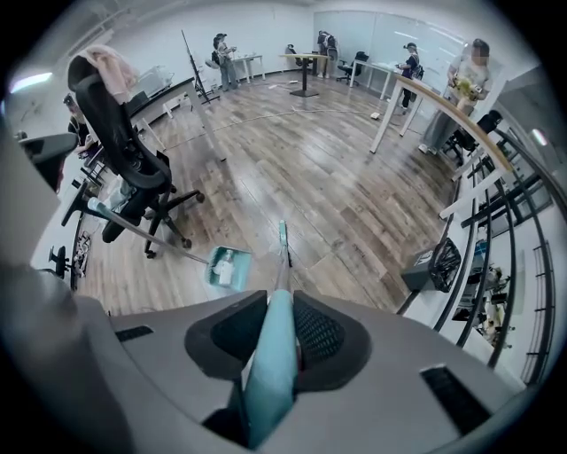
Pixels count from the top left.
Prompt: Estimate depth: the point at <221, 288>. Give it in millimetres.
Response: ~727 millimeters

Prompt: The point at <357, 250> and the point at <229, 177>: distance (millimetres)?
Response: ~1115 millimeters

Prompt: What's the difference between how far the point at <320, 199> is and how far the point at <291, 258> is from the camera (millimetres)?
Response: ~145 millimeters

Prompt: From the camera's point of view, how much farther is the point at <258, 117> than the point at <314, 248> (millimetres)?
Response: ~717 millimeters

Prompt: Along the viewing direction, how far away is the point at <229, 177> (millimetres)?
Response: ~1066 millimeters

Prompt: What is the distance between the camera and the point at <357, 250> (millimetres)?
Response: ~760 millimeters

